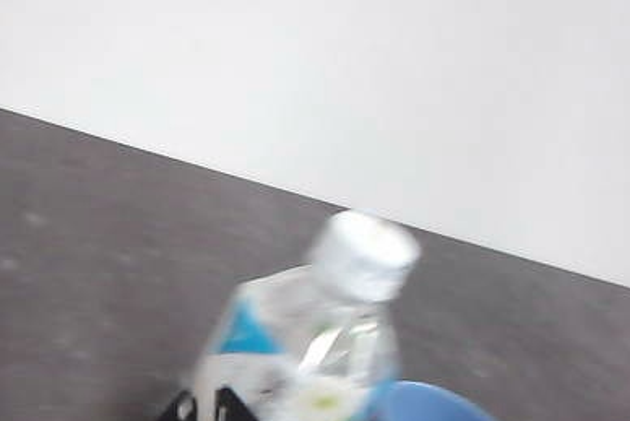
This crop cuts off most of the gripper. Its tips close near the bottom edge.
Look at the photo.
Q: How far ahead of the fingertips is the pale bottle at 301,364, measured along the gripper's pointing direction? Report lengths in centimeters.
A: 11.3 centimeters
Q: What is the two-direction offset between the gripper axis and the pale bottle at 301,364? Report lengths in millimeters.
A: 31 millimeters right, 57 millimeters down
